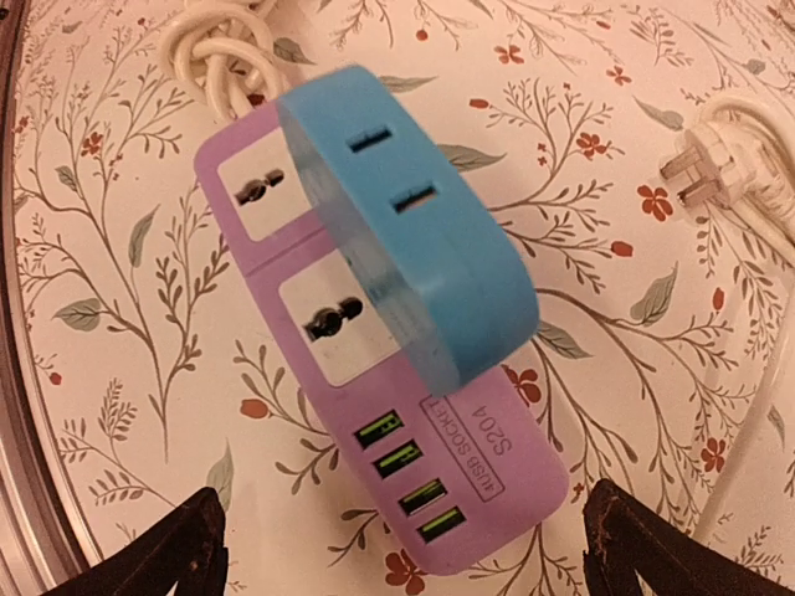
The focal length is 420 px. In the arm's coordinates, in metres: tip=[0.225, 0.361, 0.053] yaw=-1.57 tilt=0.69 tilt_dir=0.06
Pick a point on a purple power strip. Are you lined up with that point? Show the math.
Purple power strip: at (498, 471)
Where the gripper would land if lowered vertically: (405, 505)
Gap right in the image: about 0.025 m
Gap up in the image: about 0.009 m
Image right, in the arm's axes = (cos(yaw), sin(yaw)) = (cos(-1.57), sin(-1.57)) = (0.001, -1.000)
Image up, in the arm's axes = (-sin(yaw), cos(yaw)) = (1.000, 0.001)
Move = gap right * image right + gap up * image up = 0.025 * (0.001, -1.000) + 0.009 * (1.000, 0.001) = (0.009, -0.025) m
Goal = tip + move = (0.225, 0.361) + (0.009, -0.025) = (0.234, 0.336) m
Distance to move = sqrt(0.009^2 + (-0.025)^2) = 0.027 m
Lined up (within 0.02 m)? 0.027 >= 0.02, so no
